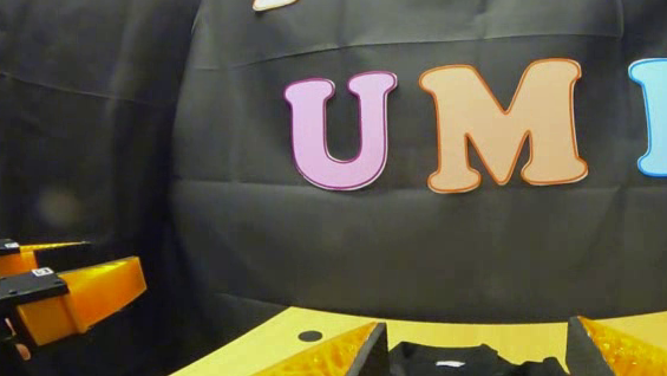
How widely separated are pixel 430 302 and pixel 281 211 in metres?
0.444

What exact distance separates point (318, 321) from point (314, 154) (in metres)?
0.452

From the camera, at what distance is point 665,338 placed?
1.629 feet

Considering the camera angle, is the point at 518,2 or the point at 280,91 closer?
the point at 518,2

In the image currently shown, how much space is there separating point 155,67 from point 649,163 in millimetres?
1371

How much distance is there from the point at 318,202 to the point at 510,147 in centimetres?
47.1

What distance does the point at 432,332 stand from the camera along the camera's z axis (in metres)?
0.786

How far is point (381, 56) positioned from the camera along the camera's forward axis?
87.3 centimetres

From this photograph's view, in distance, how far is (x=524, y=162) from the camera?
73.5 cm

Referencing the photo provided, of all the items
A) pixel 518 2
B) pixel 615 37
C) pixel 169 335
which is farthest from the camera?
pixel 169 335

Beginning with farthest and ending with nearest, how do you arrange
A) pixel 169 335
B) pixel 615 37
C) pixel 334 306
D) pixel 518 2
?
1. pixel 169 335
2. pixel 334 306
3. pixel 518 2
4. pixel 615 37

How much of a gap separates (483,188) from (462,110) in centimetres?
19.7

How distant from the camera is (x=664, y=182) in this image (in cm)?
59.7

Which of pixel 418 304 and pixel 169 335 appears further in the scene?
pixel 169 335

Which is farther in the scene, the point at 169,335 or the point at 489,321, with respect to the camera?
the point at 169,335

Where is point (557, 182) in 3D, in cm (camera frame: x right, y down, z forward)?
(45.6, -1.3, 70.5)

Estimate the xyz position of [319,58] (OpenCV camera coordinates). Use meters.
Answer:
(-0.052, -0.366, 0.947)

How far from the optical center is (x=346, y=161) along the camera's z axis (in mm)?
912

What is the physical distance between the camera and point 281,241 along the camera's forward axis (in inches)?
39.38

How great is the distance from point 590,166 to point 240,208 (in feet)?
2.887

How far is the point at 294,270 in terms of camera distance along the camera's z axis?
38.88 inches

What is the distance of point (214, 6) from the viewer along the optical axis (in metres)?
1.136

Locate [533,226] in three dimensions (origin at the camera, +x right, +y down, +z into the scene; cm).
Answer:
(41.0, 9.3, 73.1)
